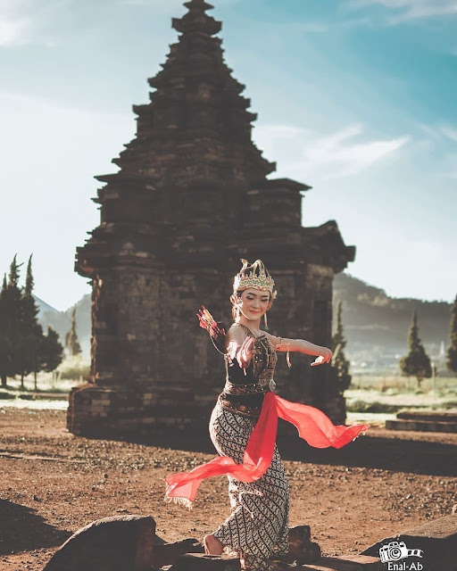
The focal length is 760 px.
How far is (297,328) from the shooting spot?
19.1 m

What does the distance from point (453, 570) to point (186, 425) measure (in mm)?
13380

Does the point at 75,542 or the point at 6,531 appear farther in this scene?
the point at 6,531

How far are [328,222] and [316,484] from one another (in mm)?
9184

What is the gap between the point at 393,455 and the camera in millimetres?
16828

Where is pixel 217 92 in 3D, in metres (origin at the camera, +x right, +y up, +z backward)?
(-0.33, 5.67, -22.17)

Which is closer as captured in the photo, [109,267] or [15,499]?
[15,499]

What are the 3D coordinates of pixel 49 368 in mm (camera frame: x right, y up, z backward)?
(-9308, -4340, -39312)

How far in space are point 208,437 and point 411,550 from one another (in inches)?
511

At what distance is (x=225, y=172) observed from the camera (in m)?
21.2

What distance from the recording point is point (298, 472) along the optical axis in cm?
1436

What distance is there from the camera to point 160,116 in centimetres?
2206

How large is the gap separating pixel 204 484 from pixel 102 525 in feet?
24.7

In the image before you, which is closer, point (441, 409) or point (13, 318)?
point (441, 409)

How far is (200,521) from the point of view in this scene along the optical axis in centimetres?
991

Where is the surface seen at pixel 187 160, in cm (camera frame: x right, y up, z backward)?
(-113, 348, -2097)

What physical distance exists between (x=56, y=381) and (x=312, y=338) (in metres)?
25.1

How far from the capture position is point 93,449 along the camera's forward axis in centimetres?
1667

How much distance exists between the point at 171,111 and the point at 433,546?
1749cm

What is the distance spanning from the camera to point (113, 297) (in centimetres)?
1972

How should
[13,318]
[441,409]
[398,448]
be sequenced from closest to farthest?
[398,448]
[441,409]
[13,318]

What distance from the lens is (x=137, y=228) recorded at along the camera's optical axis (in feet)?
65.6

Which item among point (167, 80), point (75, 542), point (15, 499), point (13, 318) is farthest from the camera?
point (13, 318)
